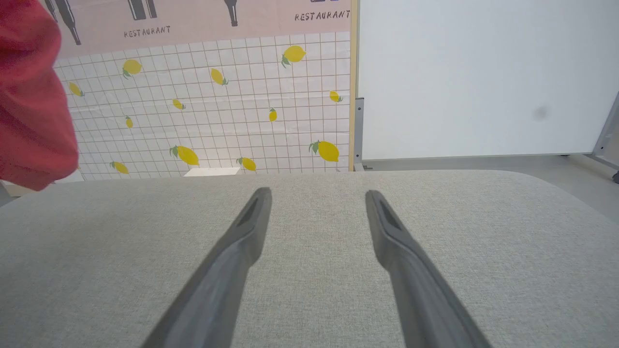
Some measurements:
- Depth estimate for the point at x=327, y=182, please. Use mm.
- 410 mm
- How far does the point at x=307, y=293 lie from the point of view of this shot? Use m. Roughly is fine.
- 0.22 m
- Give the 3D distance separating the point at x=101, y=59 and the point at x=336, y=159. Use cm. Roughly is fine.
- 95 cm
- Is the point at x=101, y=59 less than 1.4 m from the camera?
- Yes
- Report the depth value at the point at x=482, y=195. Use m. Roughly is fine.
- 0.35 m
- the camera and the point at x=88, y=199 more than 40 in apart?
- No
